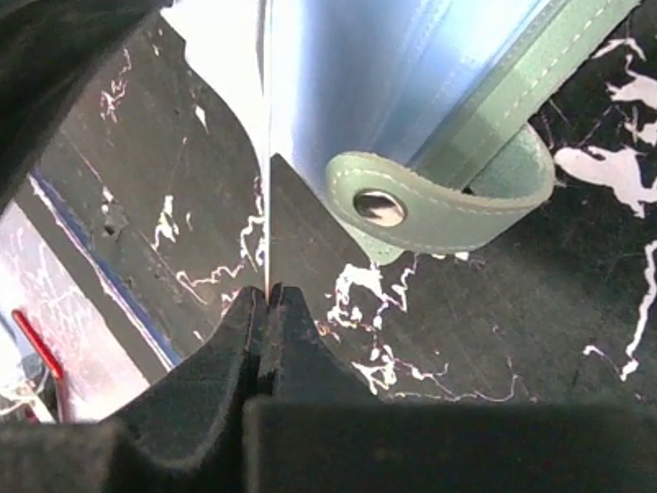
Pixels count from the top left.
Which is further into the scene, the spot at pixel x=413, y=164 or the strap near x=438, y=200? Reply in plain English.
The spot at pixel x=413, y=164 is further away.
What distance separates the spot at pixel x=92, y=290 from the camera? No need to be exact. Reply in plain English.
Its depth is about 39 cm.
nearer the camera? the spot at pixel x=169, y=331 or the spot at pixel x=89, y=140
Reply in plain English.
The spot at pixel x=89, y=140, by the look of it.
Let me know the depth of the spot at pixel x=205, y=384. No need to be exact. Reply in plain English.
Somewhere near 9 cm.
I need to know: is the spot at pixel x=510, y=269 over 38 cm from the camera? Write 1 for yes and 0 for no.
0
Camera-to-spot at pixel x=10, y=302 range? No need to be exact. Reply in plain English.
Depth: 60 cm.
